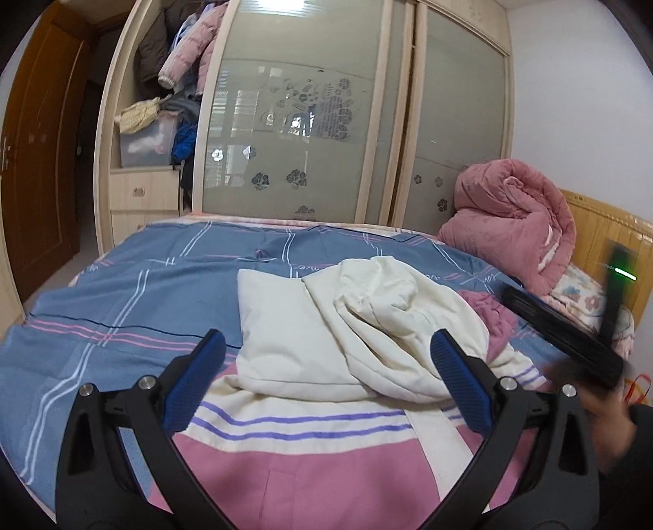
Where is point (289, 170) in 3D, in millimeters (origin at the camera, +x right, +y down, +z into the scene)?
(-166, -399, 1064)

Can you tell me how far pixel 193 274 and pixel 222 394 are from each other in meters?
0.300

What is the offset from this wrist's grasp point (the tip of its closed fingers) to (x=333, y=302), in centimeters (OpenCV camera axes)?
(1.0, 2.4, 21.5)

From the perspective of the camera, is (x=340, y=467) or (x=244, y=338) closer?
(x=340, y=467)

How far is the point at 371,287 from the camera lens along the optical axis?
1.185 ft

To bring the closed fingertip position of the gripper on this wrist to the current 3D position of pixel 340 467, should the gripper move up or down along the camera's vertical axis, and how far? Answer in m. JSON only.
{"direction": "down", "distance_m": 0.145}

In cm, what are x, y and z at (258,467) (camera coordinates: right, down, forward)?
(-5.5, 16.8, 14.6)

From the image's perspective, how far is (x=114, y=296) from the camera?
1.098 feet

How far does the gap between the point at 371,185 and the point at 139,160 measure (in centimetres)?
119.0

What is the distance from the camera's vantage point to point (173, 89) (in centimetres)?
92.4

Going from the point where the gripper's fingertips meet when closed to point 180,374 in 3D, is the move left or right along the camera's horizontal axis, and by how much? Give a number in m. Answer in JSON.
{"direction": "left", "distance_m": 0.052}

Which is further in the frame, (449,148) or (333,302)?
(449,148)

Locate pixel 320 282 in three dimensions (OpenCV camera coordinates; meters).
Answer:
(-0.010, 0.035, 0.392)

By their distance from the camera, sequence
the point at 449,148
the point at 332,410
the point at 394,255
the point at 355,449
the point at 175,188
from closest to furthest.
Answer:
the point at 355,449
the point at 332,410
the point at 394,255
the point at 175,188
the point at 449,148

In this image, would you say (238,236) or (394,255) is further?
(394,255)

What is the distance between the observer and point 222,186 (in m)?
1.013

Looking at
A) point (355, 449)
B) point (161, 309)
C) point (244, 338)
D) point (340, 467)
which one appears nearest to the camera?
point (340, 467)

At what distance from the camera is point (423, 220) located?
4.379 ft

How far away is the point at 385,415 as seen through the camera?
232mm

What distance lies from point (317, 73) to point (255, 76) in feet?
0.921

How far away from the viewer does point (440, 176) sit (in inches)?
49.28

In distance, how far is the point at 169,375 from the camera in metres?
0.069

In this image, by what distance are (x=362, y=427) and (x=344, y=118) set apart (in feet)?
3.800

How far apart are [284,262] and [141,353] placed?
1.260ft

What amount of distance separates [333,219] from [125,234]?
1099 mm

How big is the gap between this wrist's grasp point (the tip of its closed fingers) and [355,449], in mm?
153

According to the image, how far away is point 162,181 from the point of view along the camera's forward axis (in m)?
0.963
